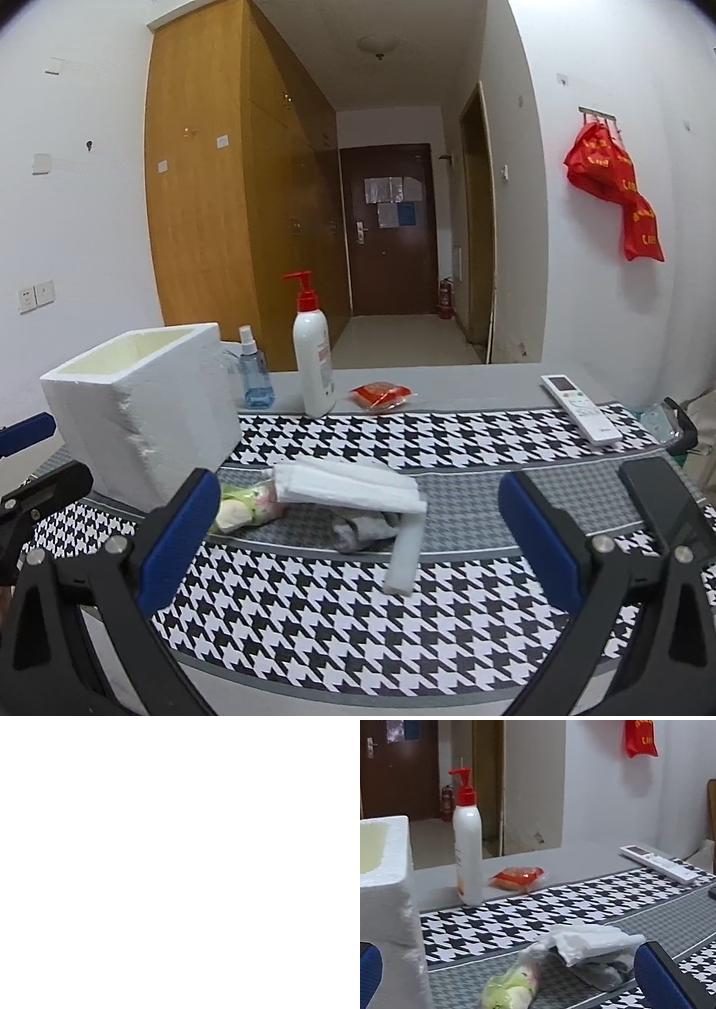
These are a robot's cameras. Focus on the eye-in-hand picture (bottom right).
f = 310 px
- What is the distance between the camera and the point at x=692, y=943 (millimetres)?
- 368 millimetres
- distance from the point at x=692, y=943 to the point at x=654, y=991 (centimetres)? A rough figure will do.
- 33 centimetres
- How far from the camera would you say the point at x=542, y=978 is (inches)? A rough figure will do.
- 12 inches
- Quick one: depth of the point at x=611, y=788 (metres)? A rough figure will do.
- 1.63 metres
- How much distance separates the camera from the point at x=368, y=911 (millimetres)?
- 157 millimetres
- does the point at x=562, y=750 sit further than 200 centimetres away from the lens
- no
